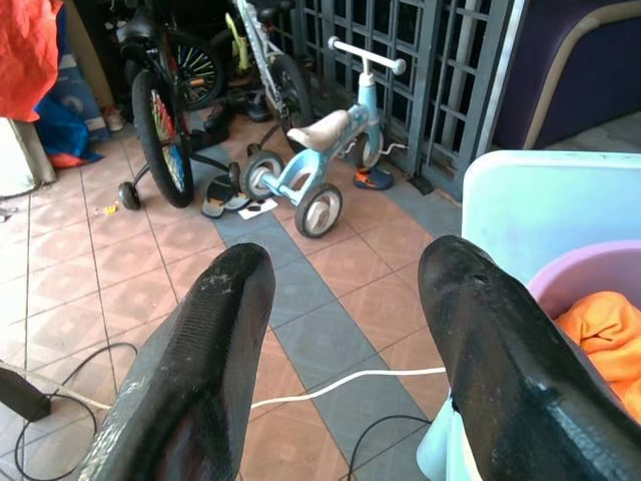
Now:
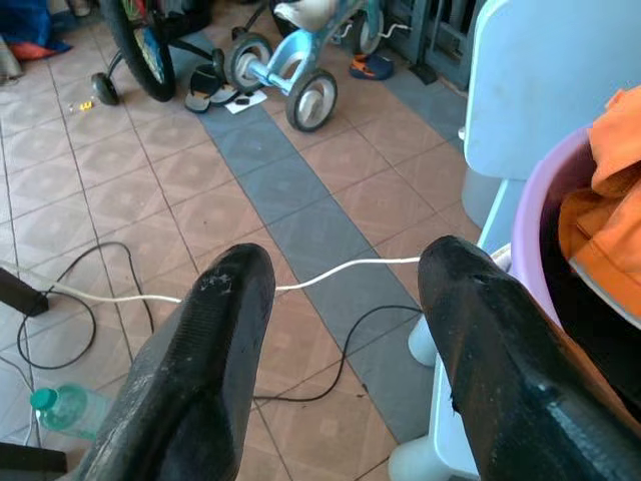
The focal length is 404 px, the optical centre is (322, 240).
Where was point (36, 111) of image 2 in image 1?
[64, 214]
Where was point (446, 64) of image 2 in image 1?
[441, 178]
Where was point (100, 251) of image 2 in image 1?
[109, 352]
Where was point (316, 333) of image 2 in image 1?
[322, 443]
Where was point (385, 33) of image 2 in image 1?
[384, 151]
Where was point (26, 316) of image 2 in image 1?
[27, 421]
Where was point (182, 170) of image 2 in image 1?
[195, 273]
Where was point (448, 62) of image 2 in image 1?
[443, 176]
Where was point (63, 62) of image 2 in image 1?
[94, 170]
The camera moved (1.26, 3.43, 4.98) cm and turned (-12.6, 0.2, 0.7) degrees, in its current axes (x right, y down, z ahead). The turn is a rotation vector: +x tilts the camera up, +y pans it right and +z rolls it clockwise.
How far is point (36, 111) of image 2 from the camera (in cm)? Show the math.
Same point in image 1: (64, 214)
Lens distortion: small
With the camera's turn undone = (64, 214) rotated by (12.6, -0.2, -0.7) degrees = (51, 125)
Shift in x = 51 - 36 = 15 px
Pixels from centre = 51 - 322 = -271 px
Depth = (focal length × move right - pixels from centre × move ahead) / shift = (404 × 1.26 - (-271) × 4.98) / 15 = (509.04 - (-1349.58)) / 15 = 1858.62 / 15 = 123.9 cm
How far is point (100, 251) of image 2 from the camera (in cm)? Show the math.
Same point in image 1: (109, 352)
Lens distortion: small
With the camera's turn undone = (109, 352) rotated by (12.6, -0.2, -0.7) degrees = (116, 263)
Shift in x = 116 - 100 = 16 px
Pixels from centre = 116 - 322 = -206 px
Depth = (focal length × move right - pixels from centre × move ahead) / shift = (404 × 1.26 - (-206) × 4.98) / 16 = (509.04 - (-1025.88)) / 16 = 1534.92 / 16 = 95.9 cm
